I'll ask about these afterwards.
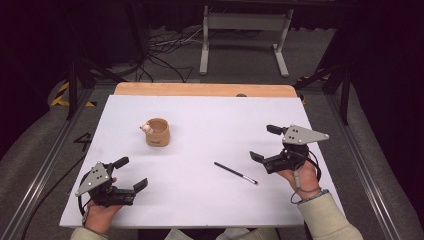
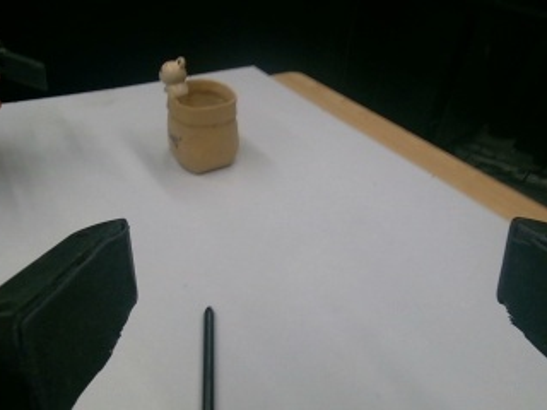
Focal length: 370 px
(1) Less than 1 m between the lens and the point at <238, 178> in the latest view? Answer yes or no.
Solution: Yes.
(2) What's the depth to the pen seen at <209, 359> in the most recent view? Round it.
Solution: Approx. 0.24 m.
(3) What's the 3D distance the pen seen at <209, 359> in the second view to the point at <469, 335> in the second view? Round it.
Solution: Approx. 0.19 m.
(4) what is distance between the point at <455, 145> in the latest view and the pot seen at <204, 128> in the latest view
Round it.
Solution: Approx. 1.73 m.
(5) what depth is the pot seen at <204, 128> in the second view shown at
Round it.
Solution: Approx. 0.37 m.
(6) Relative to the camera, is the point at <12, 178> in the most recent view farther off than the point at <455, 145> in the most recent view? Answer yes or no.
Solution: No.
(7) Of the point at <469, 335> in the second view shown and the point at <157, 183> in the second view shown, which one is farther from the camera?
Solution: The point at <157, 183> in the second view shown.
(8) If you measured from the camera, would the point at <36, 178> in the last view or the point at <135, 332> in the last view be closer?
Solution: The point at <135, 332> in the last view.
